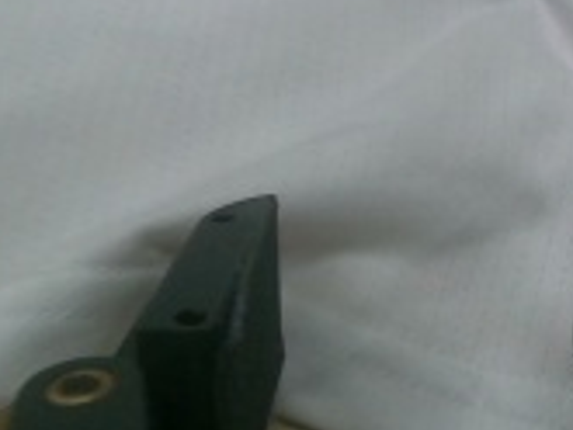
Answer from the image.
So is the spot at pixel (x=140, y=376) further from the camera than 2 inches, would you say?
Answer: yes
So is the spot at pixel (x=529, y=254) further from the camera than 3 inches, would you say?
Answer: yes
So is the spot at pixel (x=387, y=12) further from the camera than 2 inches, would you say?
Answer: yes
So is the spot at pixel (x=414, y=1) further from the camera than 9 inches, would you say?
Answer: no
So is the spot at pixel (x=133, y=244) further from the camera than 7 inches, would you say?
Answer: no
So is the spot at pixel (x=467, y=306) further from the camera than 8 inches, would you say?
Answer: no
